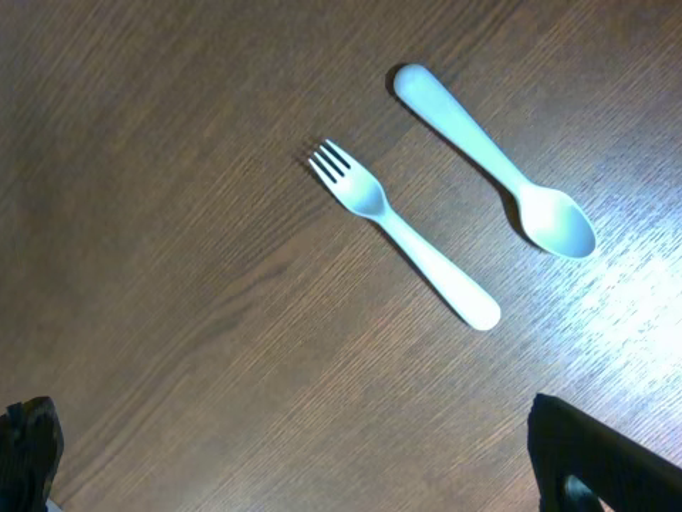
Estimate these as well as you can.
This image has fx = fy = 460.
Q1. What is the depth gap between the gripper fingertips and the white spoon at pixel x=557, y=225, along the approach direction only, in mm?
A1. 194mm.

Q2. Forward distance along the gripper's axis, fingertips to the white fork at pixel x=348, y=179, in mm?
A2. 213mm.

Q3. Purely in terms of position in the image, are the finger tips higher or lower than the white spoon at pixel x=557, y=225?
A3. Lower.

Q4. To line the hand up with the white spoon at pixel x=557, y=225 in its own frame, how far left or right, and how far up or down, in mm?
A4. Right 168mm; down 30mm.

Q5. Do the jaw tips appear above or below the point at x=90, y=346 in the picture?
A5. Below.

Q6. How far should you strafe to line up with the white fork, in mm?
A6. Right 40mm.

